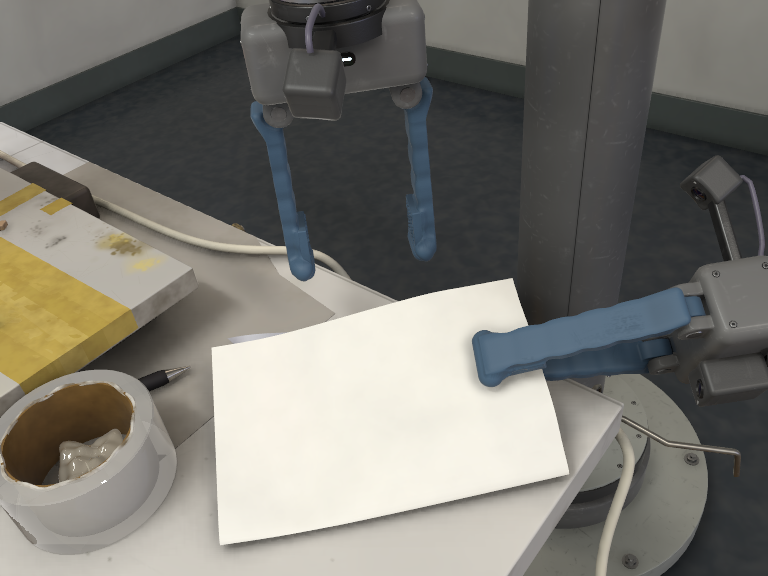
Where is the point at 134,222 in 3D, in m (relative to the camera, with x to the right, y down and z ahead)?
(-0.247, -0.065, 0.699)

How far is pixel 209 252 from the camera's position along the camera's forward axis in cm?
64.8

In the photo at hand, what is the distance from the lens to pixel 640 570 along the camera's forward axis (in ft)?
3.665

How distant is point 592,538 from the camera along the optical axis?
1166 millimetres

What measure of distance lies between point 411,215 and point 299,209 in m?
1.665

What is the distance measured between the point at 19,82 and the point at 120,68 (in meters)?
0.415

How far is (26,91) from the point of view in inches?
104.60

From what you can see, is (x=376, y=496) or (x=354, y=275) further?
(x=354, y=275)

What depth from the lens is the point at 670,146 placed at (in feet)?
7.204

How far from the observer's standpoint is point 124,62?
9.559ft

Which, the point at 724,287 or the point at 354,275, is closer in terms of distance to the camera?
the point at 724,287

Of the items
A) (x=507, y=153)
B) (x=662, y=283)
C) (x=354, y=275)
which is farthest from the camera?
(x=507, y=153)

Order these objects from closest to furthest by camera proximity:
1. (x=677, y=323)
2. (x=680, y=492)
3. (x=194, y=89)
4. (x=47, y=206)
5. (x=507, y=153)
(x=677, y=323) → (x=47, y=206) → (x=680, y=492) → (x=507, y=153) → (x=194, y=89)

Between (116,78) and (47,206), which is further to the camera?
(116,78)

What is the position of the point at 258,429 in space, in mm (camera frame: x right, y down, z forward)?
(-80, 90, 449)

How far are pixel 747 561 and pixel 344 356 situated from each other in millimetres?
1015

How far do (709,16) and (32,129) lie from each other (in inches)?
93.69

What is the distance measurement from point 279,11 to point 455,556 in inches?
12.31

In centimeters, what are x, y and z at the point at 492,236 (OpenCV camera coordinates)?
(29.4, -13.9, 191.5)

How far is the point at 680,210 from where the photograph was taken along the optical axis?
193.1 cm

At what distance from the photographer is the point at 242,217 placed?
82.56 inches

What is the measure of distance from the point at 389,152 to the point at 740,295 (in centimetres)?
199.5

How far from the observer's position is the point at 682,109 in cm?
219.0
